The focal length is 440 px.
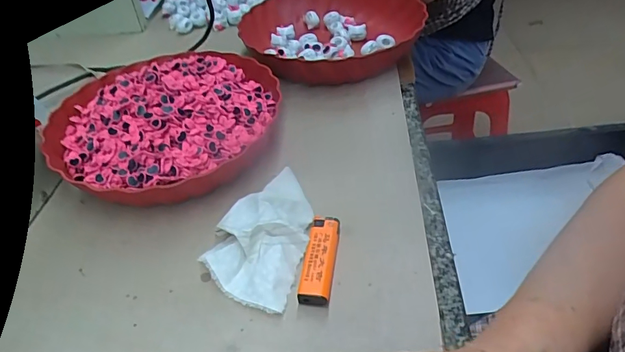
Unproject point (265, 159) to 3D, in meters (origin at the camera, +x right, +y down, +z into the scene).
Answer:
(-0.049, -0.017, 0.459)

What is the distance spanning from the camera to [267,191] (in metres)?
0.385

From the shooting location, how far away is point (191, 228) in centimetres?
40.0

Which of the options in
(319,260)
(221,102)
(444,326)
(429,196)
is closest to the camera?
(444,326)

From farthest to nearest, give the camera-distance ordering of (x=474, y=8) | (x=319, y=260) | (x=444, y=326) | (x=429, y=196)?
(x=474, y=8) → (x=429, y=196) → (x=319, y=260) → (x=444, y=326)

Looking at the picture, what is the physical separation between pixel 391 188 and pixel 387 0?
0.362m

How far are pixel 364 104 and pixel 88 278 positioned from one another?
0.341 m

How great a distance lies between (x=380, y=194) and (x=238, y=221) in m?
0.139

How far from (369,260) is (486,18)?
0.834 metres

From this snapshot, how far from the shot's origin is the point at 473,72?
991 millimetres

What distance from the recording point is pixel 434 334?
1.003 feet

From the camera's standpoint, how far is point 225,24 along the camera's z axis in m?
0.726

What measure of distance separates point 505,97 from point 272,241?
96.5 cm

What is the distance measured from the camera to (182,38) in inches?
28.69

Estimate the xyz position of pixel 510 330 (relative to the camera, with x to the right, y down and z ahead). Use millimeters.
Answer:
(108, 85, 242)

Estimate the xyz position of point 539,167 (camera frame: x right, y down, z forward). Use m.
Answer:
(0.378, -0.015, 0.735)

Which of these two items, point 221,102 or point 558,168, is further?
point 558,168

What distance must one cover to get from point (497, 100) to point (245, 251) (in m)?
0.967

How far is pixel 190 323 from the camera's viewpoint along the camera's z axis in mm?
333

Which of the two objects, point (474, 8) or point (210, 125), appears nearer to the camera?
point (210, 125)

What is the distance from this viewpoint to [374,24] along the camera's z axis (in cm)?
69.6

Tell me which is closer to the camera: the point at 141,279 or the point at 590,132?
the point at 141,279

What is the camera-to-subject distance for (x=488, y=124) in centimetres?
118.6
